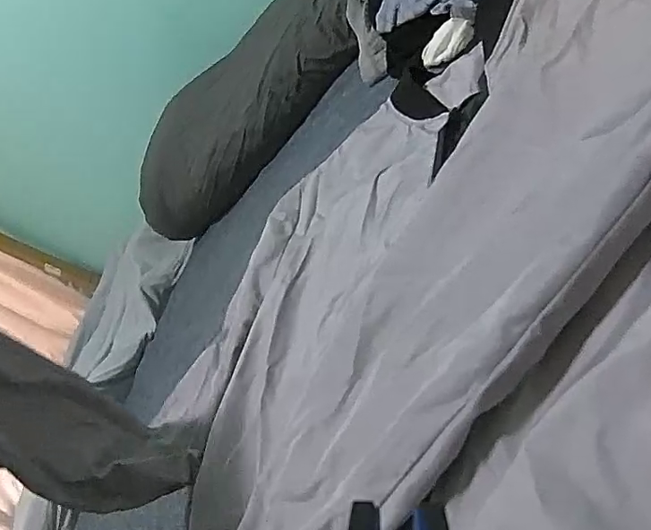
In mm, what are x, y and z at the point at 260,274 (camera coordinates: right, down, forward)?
(-62, 8, 525)

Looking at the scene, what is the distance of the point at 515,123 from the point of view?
0.990 feet

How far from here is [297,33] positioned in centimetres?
93.1

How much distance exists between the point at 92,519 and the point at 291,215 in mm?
660

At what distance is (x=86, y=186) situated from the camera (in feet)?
5.776

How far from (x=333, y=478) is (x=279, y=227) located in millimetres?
324

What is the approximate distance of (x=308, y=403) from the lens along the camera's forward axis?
344mm

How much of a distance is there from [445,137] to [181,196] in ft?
3.006

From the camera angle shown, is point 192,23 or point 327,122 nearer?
point 327,122

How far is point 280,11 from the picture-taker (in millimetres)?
1013

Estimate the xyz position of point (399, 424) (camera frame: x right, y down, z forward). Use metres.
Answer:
(0.032, 0.069, 0.231)

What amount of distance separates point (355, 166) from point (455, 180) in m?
0.237

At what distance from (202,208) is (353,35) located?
534 millimetres

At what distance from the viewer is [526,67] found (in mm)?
314

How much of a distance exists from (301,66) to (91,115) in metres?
0.888

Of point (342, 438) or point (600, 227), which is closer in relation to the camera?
point (600, 227)

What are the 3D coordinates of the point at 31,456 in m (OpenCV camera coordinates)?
(-0.213, 0.123, 0.336)

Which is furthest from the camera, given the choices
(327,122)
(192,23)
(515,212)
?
(192,23)

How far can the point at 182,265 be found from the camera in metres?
1.388

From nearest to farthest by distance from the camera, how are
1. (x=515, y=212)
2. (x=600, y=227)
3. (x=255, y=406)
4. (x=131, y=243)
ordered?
(x=600, y=227)
(x=515, y=212)
(x=255, y=406)
(x=131, y=243)

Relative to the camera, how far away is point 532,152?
27.9 cm

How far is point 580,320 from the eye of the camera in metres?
0.196

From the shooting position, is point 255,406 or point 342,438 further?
point 255,406
